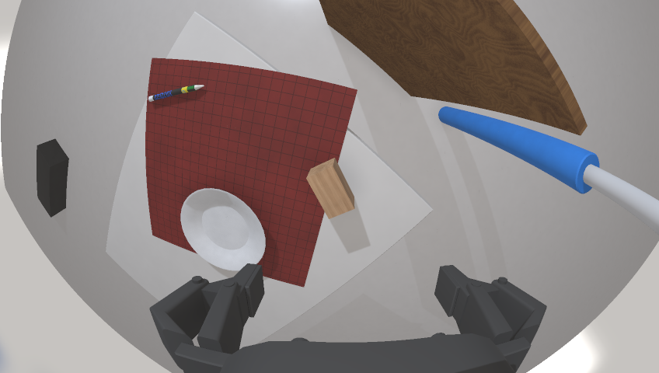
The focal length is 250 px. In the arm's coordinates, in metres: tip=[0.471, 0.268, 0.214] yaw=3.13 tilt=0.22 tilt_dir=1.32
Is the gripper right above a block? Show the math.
Block: at (331, 188)
Where the gripper would land: (351, 149)
Error right in the image ≈ -0.025 m
Error up in the image ≈ -0.046 m
Image right, in the arm's axes = (cos(yaw), sin(yaw)) = (cos(3.13), sin(3.13)) = (-1.000, 0.012)
Image up, in the arm's axes = (-sin(yaw), cos(yaw)) = (-0.012, -1.000)
Move = error right * image right + error up * image up = -0.025 * (-1.000, 0.012) + (-0.046) * (-0.012, -1.000) = (0.026, 0.046) m
Goal = tip + move = (0.471, 0.268) + (0.026, 0.046) = (0.497, 0.314) m
Distance to move = sqrt(0.026^2 + 0.046^2) = 0.053 m
Lined up (within 0.02 m)? 0.053 >= 0.02, so no
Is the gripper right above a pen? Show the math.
Pen: at (175, 92)
Where the gripper would land: (351, 149)
Error right in the image ≈ -0.288 m
Error up in the image ≈ 0.099 m
Image right, in the arm's axes = (cos(yaw), sin(yaw)) = (cos(3.13), sin(3.13)) = (-1.000, 0.012)
Image up, in the arm's axes = (-sin(yaw), cos(yaw)) = (-0.012, -1.000)
Move = error right * image right + error up * image up = -0.288 * (-1.000, 0.012) + 0.099 * (-0.012, -1.000) = (0.287, -0.102) m
Goal = tip + move = (0.471, 0.268) + (0.287, -0.102) = (0.758, 0.166) m
Distance to move = sqrt(0.287^2 + (-0.102)^2) = 0.305 m
Lined up (within 0.02 m)? 0.305 >= 0.02, so no
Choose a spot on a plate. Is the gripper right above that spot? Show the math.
Plate: at (222, 229)
Where the gripper would land: (351, 149)
Error right in the image ≈ -0.231 m
Error up in the image ≈ -0.155 m
Image right, in the arm's axes = (cos(yaw), sin(yaw)) = (cos(3.13), sin(3.13)) = (-1.000, 0.012)
Image up, in the arm's axes = (-sin(yaw), cos(yaw)) = (-0.012, -1.000)
Move = error right * image right + error up * image up = -0.231 * (-1.000, 0.012) + (-0.155) * (-0.012, -1.000) = (0.233, 0.152) m
Goal = tip + move = (0.471, 0.268) + (0.233, 0.152) = (0.704, 0.420) m
Distance to move = sqrt(0.233^2 + 0.152^2) = 0.278 m
Lined up (within 0.02 m)? 0.278 >= 0.02, so no
